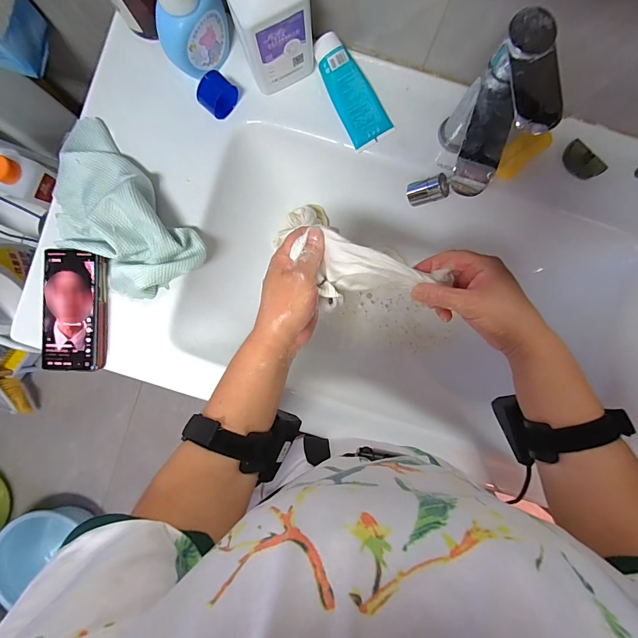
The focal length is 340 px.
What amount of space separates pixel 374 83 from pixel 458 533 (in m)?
0.54

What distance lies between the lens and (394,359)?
23.18 inches

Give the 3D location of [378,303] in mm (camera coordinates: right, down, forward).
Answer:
(102, -27, 592)

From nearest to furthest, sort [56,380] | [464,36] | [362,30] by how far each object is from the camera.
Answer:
[464,36] < [362,30] < [56,380]

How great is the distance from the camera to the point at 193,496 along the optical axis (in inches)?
11.20

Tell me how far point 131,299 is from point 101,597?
0.36 metres

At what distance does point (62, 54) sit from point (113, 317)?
72.0cm

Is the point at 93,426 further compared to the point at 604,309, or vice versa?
the point at 93,426

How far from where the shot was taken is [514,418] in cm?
36.3

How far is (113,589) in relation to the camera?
0.632 ft

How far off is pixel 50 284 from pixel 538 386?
572 millimetres

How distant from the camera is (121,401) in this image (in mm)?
1318

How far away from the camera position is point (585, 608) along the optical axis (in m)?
0.15

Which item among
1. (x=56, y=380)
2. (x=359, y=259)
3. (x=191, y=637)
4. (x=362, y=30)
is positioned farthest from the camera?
(x=56, y=380)

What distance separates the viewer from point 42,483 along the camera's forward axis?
126.7 cm

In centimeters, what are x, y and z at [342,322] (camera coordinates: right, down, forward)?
(4.0, 0.6, 58.7)

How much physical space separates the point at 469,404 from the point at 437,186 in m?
0.34

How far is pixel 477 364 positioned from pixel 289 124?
0.47 m

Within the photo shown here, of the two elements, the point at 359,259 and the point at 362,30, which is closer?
the point at 359,259

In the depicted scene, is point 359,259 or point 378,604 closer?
point 378,604

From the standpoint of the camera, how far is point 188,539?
25.8 cm

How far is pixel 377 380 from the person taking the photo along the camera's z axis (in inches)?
22.98

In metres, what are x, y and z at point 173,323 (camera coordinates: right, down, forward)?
(-0.201, 0.006, 0.476)
